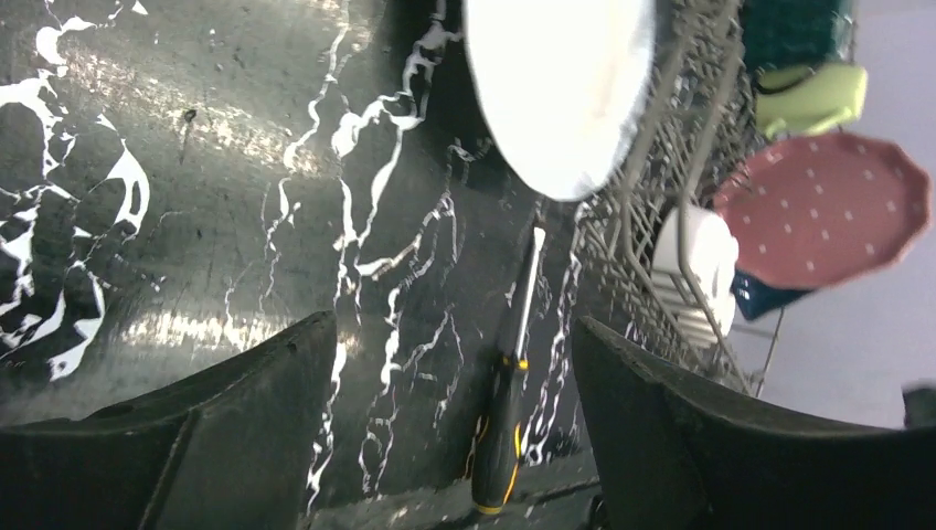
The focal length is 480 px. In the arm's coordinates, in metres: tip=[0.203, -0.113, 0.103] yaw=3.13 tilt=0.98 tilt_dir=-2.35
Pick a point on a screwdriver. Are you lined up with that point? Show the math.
Screwdriver: pixel (496, 464)
Going straight down, the gripper lands at: (302, 275)
Offset right in the picture ≈ 0.113 m
Offset up in the picture ≈ -0.143 m
Picture right, in the arm's axes = (cos(yaw), sin(yaw)) = (cos(3.13), sin(3.13)) = (-1.000, 0.012)
Picture up, in the arm's axes = (-sin(yaw), cos(yaw)) = (-0.012, -1.000)
Move = offset right · picture right + offset up · picture up = 0.113 · (-1.000, 0.012) + (-0.143) · (-0.012, -1.000) = (-0.111, 0.144) m
Goal = tip + move = (0.203, -0.113) + (-0.111, 0.144) = (0.092, 0.031) m
Distance to move = √((-0.111)² + 0.144²) = 0.182 m
Lined up (within 0.02 m)? 0.182 ≥ 0.02, so no
